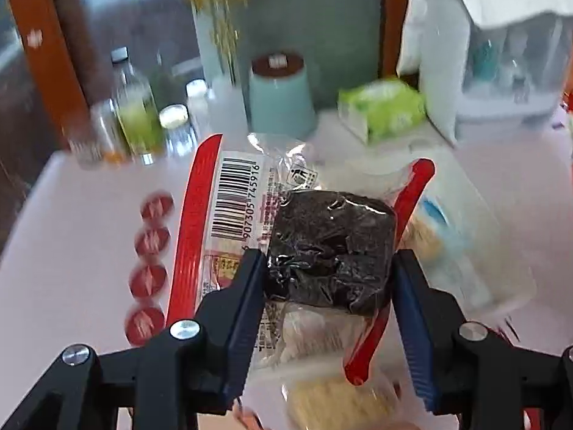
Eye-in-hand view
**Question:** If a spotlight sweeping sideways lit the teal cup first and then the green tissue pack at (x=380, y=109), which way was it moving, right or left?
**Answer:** right

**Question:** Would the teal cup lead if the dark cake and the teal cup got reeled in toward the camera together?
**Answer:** no

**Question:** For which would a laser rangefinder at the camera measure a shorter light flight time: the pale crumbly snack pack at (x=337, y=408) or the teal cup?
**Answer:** the pale crumbly snack pack

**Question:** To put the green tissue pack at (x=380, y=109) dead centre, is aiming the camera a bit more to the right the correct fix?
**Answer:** yes

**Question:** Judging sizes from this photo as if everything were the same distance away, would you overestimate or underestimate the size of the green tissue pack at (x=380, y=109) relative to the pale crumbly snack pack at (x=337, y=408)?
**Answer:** underestimate

